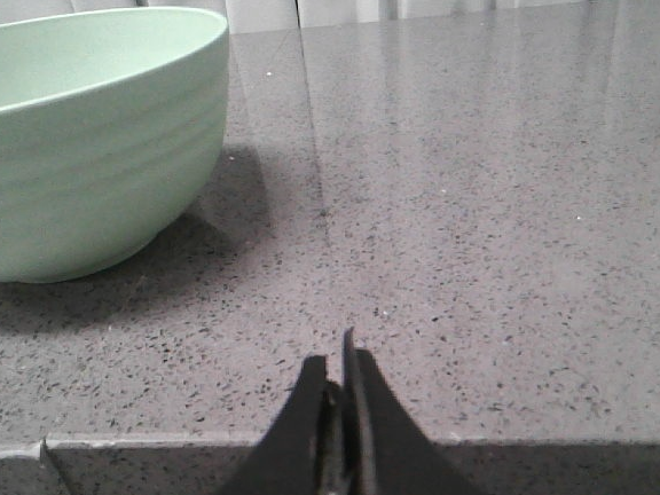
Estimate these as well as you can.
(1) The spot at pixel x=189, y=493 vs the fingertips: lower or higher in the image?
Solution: Lower.
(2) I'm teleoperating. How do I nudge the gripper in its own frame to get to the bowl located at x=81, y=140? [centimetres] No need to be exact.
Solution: 9 centimetres to the left; 3 centimetres up; 10 centimetres forward.
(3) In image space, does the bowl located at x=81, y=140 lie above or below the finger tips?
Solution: Above.
